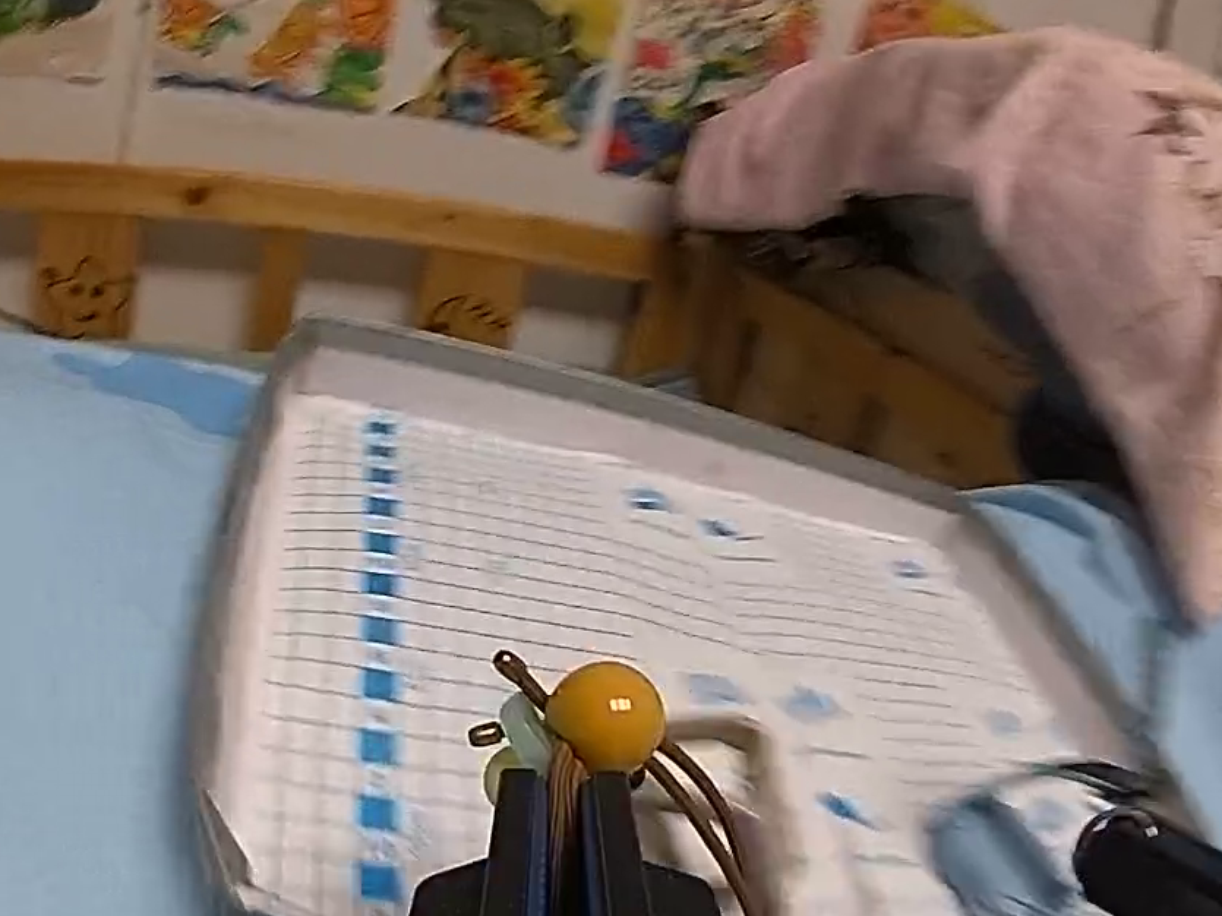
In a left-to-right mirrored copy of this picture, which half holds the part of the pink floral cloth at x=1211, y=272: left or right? left
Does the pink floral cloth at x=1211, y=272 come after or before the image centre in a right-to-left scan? before
